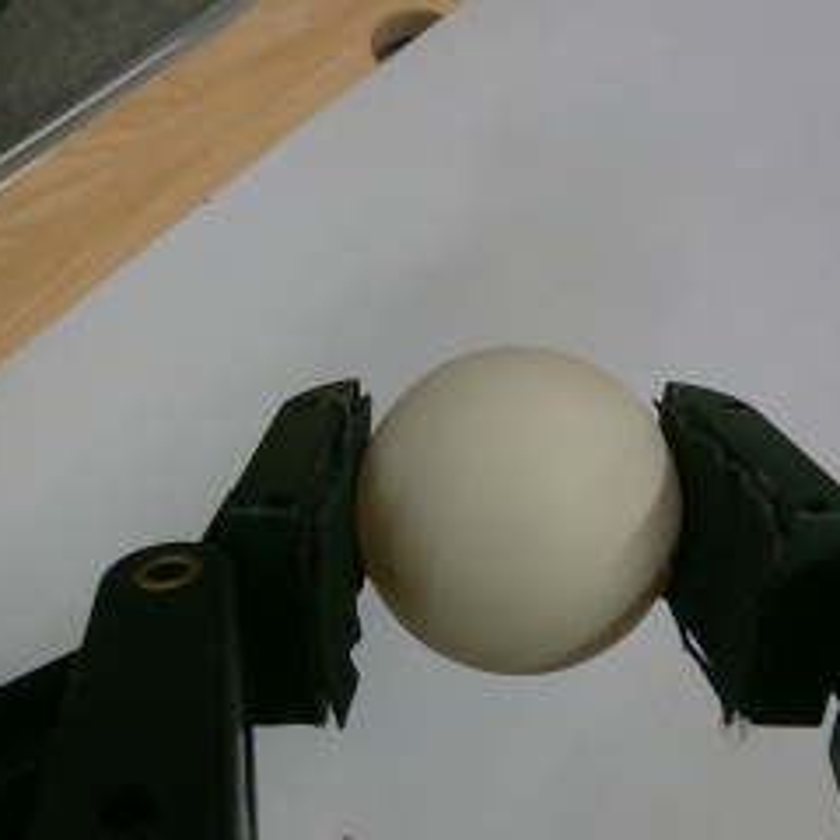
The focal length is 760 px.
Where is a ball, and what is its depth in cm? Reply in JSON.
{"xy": [516, 516], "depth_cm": 8.5}
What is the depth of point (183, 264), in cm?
33.7
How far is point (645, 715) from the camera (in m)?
0.268
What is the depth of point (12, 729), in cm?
6.6
